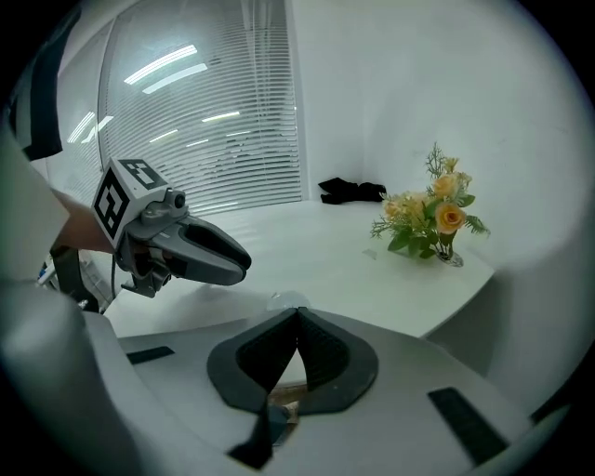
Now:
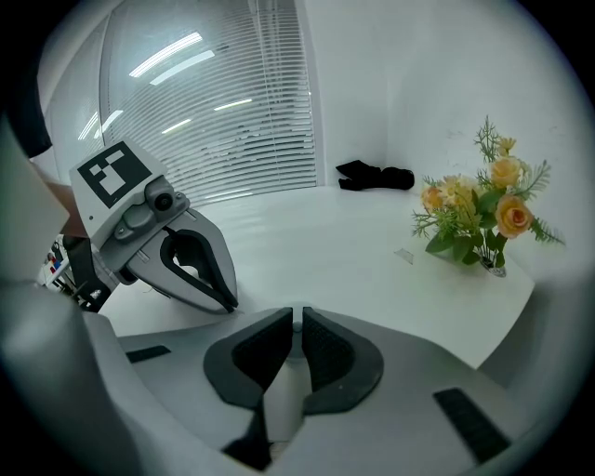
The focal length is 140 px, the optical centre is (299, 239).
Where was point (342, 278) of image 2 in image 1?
[323, 274]
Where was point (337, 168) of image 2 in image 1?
[320, 185]
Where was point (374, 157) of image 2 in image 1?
[351, 174]
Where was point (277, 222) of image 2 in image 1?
[267, 232]
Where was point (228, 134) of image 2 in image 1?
[216, 146]
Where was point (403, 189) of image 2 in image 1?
[377, 201]
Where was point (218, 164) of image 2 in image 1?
[205, 175]
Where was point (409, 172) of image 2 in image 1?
[381, 186]
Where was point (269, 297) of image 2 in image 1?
[267, 290]
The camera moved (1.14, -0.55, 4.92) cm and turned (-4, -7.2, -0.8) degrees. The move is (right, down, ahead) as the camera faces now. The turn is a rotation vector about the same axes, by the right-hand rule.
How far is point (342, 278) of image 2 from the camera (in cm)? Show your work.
In image 1: (323, 274)
Lens distortion: small
Corrected for the turn = (323, 274) rotated by (4, 7.2, 0.8) degrees = (341, 265)
Shift in y = 265 - 278 = -13 px
Pixels from centre = 265 - 239 = 26 px
Depth = (focal length * move down - pixels from centre * move ahead) / shift = (140 * (-0.55) - 26 * 4.92) / (-13) = (-77 - 127.92) / (-13) = -204.92 / (-13) = 15.8 cm
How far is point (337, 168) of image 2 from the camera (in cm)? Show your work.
In image 1: (320, 185)
Lens distortion: small
Corrected for the turn = (320, 185) rotated by (4, 7.2, 0.8) degrees = (340, 172)
Shift in y = 172 - 168 = 4 px, too small to triangulate
Depth: about 48.8 cm
